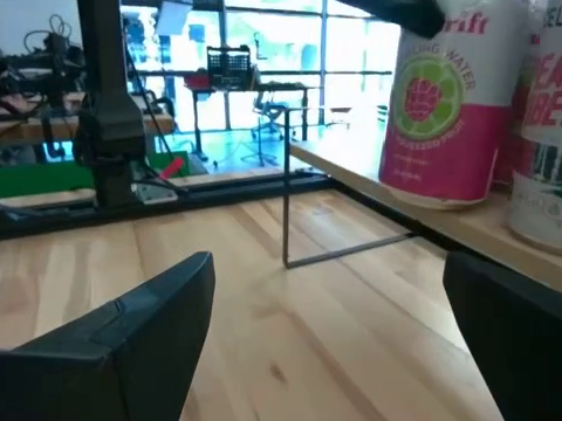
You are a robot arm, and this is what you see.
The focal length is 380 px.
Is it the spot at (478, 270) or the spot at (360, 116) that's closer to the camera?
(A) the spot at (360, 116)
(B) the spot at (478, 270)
B
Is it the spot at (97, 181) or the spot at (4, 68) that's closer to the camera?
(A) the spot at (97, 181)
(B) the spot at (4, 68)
A
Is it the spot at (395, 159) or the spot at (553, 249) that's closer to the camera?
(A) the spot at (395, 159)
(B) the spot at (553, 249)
B
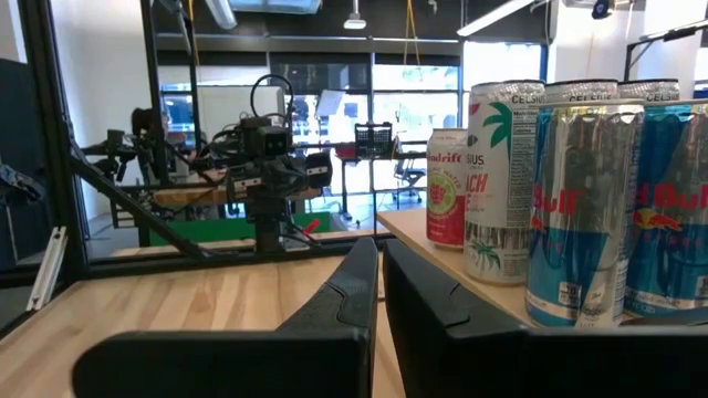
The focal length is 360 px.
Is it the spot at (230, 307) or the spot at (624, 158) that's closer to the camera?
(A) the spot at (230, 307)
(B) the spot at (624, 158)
B
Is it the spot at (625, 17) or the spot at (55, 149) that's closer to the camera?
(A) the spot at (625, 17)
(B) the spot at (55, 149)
B
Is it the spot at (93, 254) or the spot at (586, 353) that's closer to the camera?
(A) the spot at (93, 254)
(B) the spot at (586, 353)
B
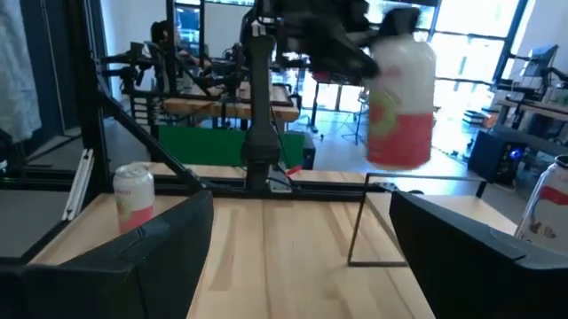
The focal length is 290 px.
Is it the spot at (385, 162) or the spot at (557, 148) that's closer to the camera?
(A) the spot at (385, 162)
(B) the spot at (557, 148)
A
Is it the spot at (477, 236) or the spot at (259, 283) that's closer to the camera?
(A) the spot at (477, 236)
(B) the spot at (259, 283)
A
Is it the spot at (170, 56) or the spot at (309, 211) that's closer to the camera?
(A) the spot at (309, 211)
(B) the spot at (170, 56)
A
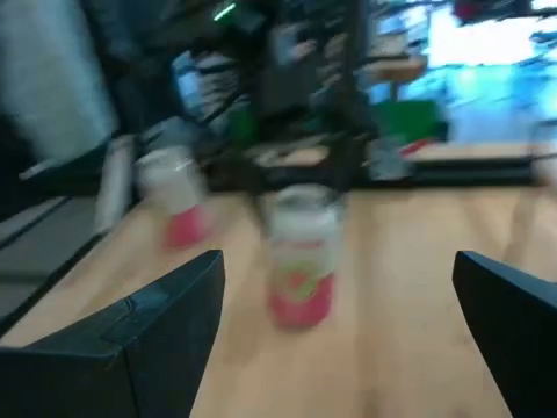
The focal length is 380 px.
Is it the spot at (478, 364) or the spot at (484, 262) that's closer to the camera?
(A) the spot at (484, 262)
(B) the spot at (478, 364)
A
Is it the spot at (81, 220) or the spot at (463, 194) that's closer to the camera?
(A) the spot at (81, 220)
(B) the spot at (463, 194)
B
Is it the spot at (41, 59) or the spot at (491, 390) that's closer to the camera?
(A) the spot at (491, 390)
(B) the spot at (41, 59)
A
